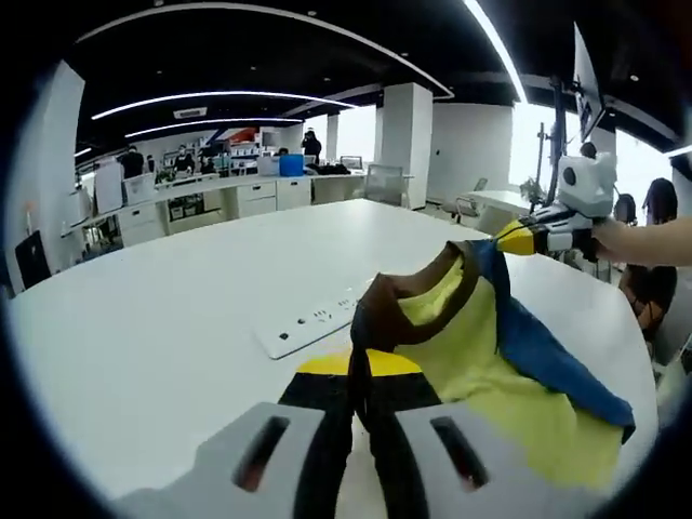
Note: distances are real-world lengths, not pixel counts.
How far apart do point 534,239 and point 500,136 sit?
4.800 metres

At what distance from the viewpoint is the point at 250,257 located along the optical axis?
0.439 meters

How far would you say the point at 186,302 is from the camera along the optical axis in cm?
28.1

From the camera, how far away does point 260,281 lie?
0.359m

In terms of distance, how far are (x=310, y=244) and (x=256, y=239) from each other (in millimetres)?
147

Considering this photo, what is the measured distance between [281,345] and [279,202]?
6.592 feet

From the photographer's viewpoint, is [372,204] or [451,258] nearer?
[451,258]

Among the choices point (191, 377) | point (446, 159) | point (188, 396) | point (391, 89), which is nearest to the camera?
point (188, 396)

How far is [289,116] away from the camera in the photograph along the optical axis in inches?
221.81

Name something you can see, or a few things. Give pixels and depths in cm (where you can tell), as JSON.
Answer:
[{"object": "white table", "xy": [162, 324]}, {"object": "white power strip", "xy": [308, 321], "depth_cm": 27.8}, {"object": "yellow garment", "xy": [476, 368], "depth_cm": 18.7}]

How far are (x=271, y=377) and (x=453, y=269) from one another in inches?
7.96

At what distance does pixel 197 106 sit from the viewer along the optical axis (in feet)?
11.308

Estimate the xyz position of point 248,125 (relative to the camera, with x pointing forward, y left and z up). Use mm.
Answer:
(5371, 3171, 3767)

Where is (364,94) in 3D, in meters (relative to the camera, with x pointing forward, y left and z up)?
(4.313, -0.198, 3.673)

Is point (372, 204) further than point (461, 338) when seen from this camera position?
Yes

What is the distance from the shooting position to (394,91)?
348.5 centimetres

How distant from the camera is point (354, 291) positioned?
34.9 cm

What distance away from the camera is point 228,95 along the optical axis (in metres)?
3.472
